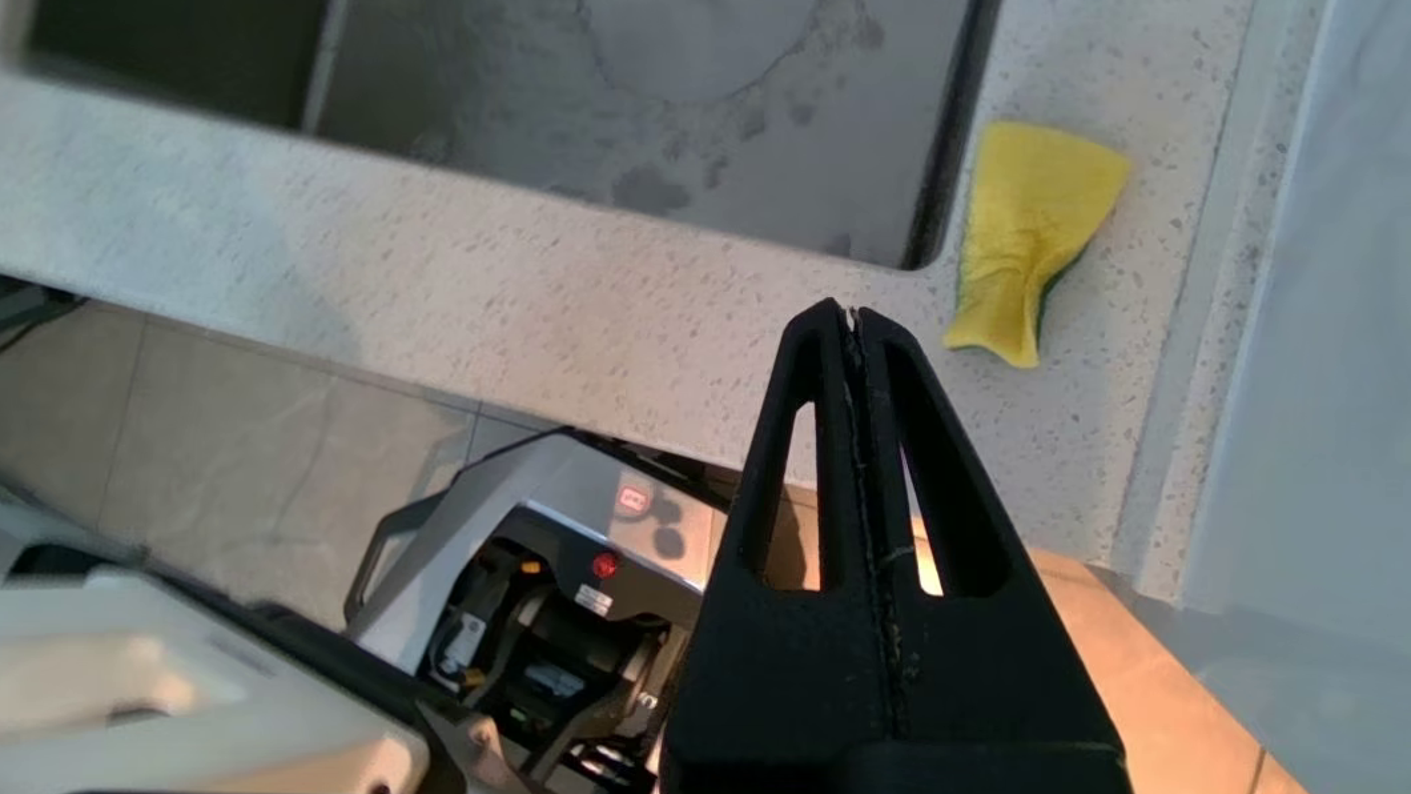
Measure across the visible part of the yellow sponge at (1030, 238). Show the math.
Actual size ≈ 9.7 cm
Edges: (996, 354), (1061, 133)
Size in pixels = √((1061 − 996)² + (354 − 133)²) = 230 px
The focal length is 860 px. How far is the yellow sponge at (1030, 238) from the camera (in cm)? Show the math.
Distance = focal length × actual size ÷ size in pixels = 860 × 9.7 ÷ 230 = 36.3 cm
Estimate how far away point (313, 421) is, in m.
1.339
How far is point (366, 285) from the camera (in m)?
0.417
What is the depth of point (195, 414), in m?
1.375
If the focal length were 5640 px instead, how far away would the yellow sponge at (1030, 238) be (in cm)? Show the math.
Distance = focal length × actual size ÷ size in pixels = 5640 × 9.7 ÷ 230 = 237.9 cm
